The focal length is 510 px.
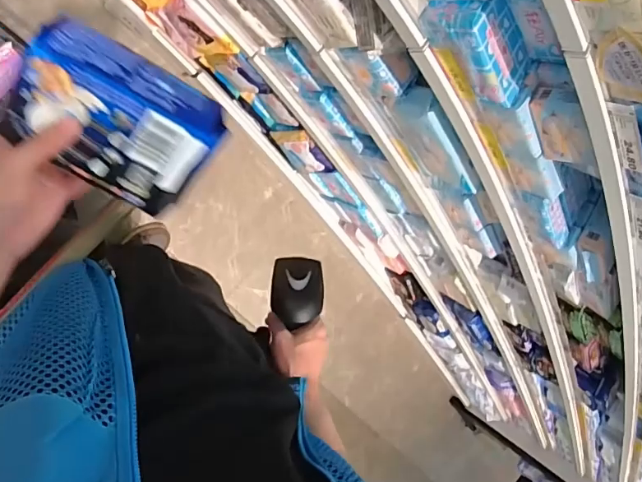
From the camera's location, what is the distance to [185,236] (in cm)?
150.4

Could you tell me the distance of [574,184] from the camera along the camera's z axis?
81.3 cm

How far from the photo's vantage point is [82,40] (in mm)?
298

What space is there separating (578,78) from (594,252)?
1.338 feet

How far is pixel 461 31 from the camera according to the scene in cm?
58.1

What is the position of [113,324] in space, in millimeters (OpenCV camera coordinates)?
(-165, 69, 382)

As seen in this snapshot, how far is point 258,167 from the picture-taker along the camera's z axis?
1562 millimetres

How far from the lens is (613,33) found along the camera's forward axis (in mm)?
421

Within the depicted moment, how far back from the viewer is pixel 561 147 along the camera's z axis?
0.633m

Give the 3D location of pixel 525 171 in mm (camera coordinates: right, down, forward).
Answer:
(321, -100, 731)

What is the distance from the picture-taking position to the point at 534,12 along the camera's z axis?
0.569 m

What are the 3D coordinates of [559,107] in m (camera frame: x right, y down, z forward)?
(0.325, -0.165, 0.601)

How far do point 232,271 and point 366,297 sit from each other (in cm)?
62.0

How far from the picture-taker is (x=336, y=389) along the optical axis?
2.161 m
